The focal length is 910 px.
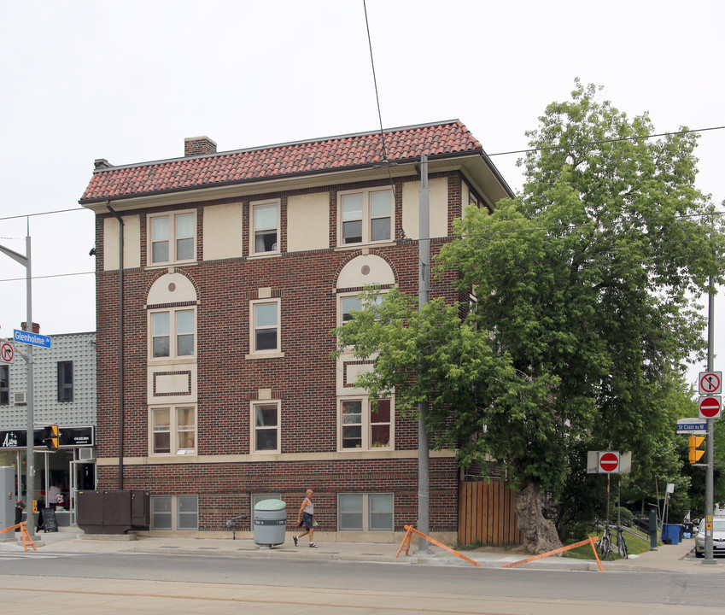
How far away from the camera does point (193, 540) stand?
26.3 meters

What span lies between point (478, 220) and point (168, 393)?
11.8 meters

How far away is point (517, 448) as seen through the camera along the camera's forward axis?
21375 millimetres

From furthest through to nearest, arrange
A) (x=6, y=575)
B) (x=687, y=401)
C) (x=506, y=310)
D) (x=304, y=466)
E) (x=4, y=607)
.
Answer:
(x=687, y=401), (x=304, y=466), (x=506, y=310), (x=6, y=575), (x=4, y=607)

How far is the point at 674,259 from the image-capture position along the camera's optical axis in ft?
71.5

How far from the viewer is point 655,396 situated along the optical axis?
23.2 metres

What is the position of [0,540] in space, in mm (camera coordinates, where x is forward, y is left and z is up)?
(27266, 10868, -6985)

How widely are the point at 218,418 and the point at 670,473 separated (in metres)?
23.8

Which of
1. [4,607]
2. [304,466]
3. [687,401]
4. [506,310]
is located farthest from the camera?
[687,401]

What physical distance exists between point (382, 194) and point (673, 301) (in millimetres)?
8623

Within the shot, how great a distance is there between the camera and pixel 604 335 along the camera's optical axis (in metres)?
22.6

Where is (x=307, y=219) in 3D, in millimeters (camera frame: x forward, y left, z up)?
(26938, 1621, 2596)

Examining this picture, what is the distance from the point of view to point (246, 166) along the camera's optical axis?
2756cm

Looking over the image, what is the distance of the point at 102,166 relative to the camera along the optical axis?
30.0 metres

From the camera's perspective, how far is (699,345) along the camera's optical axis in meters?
23.7

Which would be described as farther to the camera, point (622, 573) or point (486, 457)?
point (486, 457)

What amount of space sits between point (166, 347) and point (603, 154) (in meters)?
14.3

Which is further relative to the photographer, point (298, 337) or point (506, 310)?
point (298, 337)

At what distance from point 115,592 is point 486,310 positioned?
36.1ft

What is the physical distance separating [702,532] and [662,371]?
723 centimetres

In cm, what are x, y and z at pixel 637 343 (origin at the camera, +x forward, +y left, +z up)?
(2225, -674, -89)

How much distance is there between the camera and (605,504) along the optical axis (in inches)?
1014

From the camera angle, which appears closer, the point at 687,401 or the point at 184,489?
the point at 184,489
